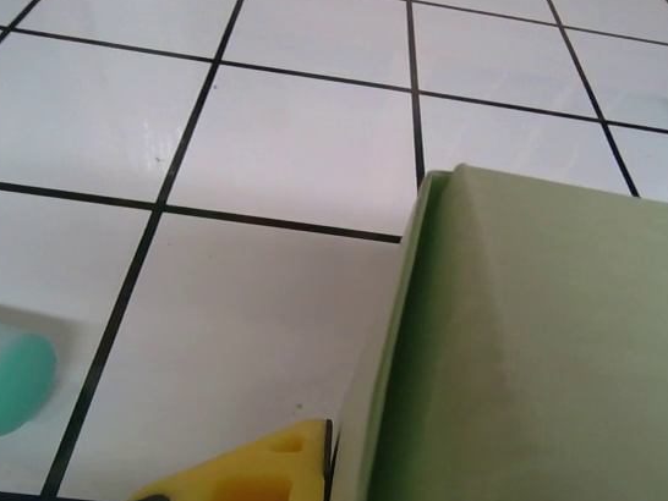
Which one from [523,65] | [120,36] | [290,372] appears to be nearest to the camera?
[290,372]

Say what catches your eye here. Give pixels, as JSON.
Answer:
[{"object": "paper box", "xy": [556, 339]}]

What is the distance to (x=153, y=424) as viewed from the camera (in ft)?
0.424

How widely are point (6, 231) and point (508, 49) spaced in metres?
0.271

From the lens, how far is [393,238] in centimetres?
18.3

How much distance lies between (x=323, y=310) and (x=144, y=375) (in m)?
0.058

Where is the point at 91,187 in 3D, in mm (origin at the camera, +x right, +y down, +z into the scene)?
(-90, -23, 179)

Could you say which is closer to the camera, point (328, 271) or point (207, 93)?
point (328, 271)

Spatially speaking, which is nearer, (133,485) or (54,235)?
(133,485)

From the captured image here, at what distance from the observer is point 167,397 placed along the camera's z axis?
13.4cm

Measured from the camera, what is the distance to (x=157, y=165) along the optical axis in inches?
7.50

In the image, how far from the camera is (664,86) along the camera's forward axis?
0.284 meters

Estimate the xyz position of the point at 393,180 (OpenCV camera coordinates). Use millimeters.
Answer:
(25, -29, 203)

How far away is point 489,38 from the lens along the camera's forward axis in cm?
29.2

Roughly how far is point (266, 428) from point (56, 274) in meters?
0.085

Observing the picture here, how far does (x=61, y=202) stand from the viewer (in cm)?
17.3

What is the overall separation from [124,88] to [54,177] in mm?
60

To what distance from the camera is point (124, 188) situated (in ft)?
0.593
